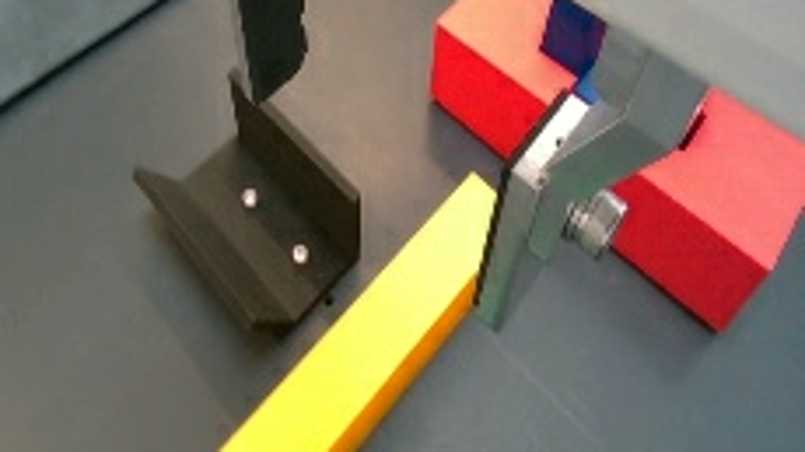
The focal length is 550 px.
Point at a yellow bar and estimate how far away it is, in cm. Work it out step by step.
Position in the image: (313, 425)
Edge pixels: (334, 330), (405, 387)
Apparent span = sqrt((405 - 334)^2 + (387 - 330)^2) = 91 px
Physical span ≈ 4.8 cm
Distance = focal length * physical span / apparent span = 550 * 4.8 / 91 = 29.0 cm
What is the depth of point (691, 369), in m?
0.325
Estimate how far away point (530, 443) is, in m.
0.307
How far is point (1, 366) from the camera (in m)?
0.330
